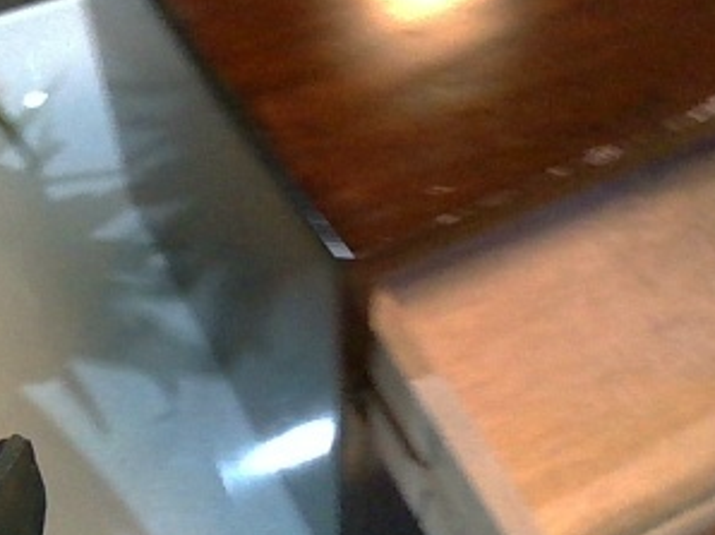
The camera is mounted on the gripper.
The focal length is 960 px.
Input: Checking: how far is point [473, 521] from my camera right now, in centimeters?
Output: 25.0 centimeters.
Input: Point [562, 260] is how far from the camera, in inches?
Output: 13.9 inches.
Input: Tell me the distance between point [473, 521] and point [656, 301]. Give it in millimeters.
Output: 131 millimeters.
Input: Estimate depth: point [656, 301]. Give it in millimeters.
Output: 342 millimeters.
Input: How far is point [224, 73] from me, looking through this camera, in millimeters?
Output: 295 millimeters.
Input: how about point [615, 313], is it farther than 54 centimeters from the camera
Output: No.
